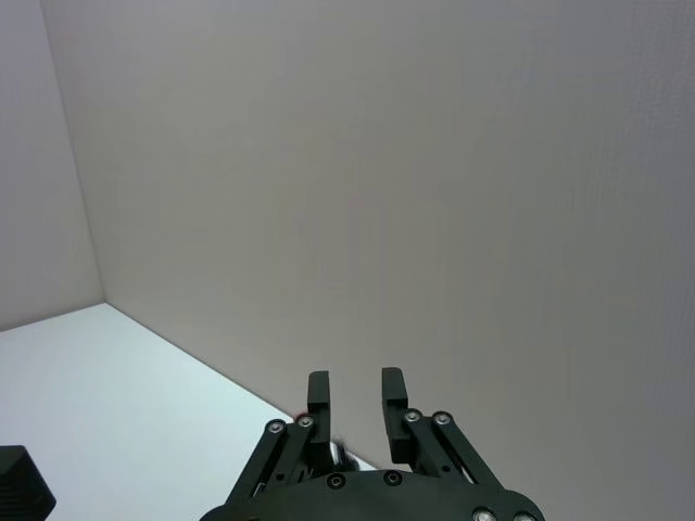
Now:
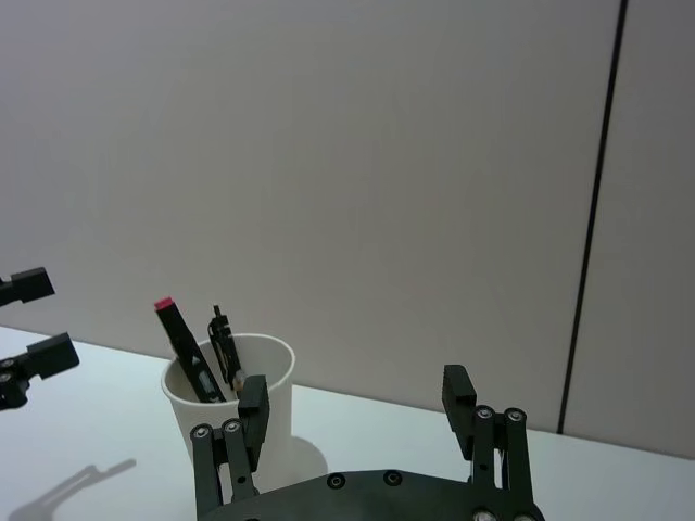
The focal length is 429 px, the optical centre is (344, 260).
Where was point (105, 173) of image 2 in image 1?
[256, 203]
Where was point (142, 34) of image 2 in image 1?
[306, 42]
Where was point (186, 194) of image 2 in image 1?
[336, 240]
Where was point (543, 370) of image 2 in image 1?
out of view
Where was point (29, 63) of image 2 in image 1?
[199, 83]
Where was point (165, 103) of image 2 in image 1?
[324, 127]
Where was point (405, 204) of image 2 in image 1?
[682, 314]
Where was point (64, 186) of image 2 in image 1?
[218, 212]
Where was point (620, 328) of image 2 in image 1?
out of view
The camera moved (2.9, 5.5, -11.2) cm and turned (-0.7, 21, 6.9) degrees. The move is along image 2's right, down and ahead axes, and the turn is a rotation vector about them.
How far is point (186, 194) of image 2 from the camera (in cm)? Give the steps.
In image 1: (336, 240)
Lens distortion: small
Without the rotation = (336, 240) rotated by (0.7, -21, -6.9) degrees = (167, 244)
Parallax in y = 244 - 194 = 50 px
Pixels from centre = 244 - 260 = -16 px
Depth = (focal length * move down - pixels from centre * move ahead) / parallax = (429 * 5.5 - (-16) * (-11.2)) / 50 = (2359.5 - 179.2) / 50 = 2180.3 / 50 = 43.6 cm
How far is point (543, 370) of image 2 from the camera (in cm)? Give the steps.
In image 1: out of view, so can't triangulate
Depth ~ 36.3 cm
